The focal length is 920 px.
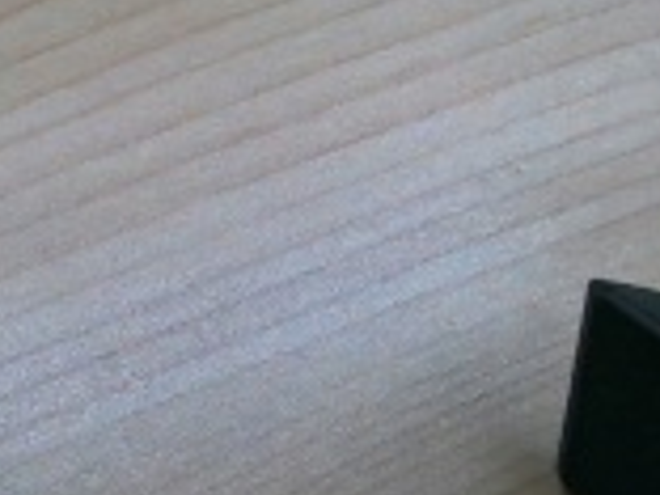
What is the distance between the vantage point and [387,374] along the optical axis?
0.382ft

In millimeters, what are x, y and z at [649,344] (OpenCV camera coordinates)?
(27, 9, 86)

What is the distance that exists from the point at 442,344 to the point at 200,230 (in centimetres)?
3.4

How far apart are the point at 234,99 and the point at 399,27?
0.029 m

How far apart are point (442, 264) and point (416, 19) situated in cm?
4.3

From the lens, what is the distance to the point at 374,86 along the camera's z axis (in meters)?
0.139

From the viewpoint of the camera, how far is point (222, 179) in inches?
4.94

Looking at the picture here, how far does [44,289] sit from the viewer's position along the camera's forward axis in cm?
11.2

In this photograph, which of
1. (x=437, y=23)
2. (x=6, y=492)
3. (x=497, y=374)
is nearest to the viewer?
(x=6, y=492)

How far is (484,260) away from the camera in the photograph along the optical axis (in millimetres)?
128

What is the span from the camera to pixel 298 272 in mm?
121

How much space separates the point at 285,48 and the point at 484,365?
54 mm

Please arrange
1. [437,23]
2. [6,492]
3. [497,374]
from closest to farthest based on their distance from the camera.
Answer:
[6,492] → [497,374] → [437,23]

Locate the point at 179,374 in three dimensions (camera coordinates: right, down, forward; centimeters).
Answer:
(-1.8, 1.5, 11.1)

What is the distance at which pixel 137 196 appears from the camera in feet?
0.398

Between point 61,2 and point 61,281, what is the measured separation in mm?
48

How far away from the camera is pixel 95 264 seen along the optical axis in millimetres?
115

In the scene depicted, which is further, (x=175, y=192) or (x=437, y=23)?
(x=437, y=23)

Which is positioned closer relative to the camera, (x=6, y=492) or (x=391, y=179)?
(x=6, y=492)

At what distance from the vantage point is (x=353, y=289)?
0.398 ft

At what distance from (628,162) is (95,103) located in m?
0.075

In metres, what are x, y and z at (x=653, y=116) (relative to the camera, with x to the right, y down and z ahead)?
(0.045, -0.019, 0.146)
